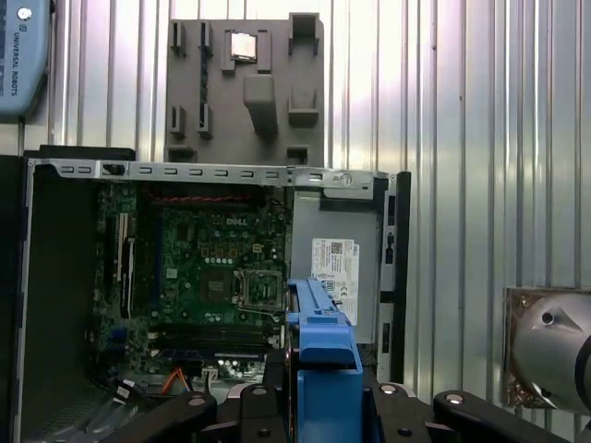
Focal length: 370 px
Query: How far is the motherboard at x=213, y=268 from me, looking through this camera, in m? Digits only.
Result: 0.468
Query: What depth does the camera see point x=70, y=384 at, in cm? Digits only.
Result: 41.3
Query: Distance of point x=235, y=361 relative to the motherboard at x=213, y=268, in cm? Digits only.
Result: 12.0
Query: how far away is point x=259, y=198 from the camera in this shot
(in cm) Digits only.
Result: 35.8
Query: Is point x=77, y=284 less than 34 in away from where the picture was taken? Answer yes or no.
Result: Yes.
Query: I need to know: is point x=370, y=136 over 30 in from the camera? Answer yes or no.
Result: No.
